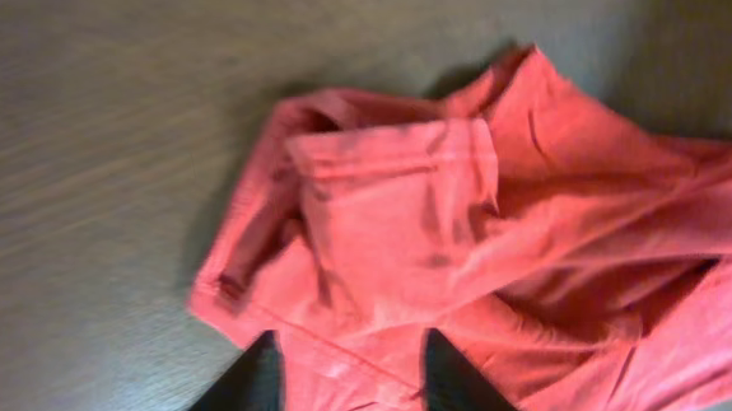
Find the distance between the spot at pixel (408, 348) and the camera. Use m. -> roughly 0.254 metres
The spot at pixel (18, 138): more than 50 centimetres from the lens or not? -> no
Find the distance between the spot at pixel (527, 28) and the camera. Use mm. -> roughly 219 millimetres
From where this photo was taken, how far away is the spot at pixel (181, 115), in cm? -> roughly 19.8 centimetres
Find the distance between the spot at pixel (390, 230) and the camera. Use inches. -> roughly 7.5 inches
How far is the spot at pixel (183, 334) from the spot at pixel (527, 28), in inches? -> roughly 9.8 inches
